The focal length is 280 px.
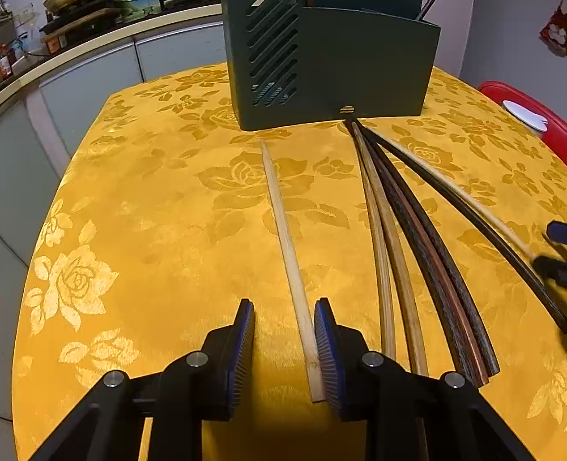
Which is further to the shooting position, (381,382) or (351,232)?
(351,232)

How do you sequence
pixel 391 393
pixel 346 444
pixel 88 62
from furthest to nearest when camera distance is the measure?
pixel 88 62, pixel 346 444, pixel 391 393

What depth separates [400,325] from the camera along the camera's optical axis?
0.402 ft

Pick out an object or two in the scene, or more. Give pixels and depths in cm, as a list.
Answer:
- lone pale bamboo chopstick [288, 253]: 15.3 cm
- dark green utensil holder [326, 64]: 20.8 cm
- yellow rose-patterned cloth [147, 212]: 17.8 cm

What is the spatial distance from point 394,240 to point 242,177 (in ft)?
0.373

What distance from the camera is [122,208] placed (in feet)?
0.593

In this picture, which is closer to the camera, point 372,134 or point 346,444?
point 346,444

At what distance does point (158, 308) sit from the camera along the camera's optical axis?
13.0 centimetres

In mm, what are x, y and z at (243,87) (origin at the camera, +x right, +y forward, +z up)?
(-34, 210, 122)

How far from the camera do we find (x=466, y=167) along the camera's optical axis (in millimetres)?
212

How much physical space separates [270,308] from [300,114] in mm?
187

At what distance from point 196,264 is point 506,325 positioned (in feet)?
0.615

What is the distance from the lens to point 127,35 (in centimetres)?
58.0

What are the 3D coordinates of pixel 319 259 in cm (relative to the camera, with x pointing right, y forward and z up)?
(2.0, 15.0, -1.6)

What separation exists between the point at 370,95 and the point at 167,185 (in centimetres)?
20.8

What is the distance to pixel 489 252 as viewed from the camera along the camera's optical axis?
0.492ft

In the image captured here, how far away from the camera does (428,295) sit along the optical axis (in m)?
0.133

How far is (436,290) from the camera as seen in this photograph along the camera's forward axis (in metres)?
0.129
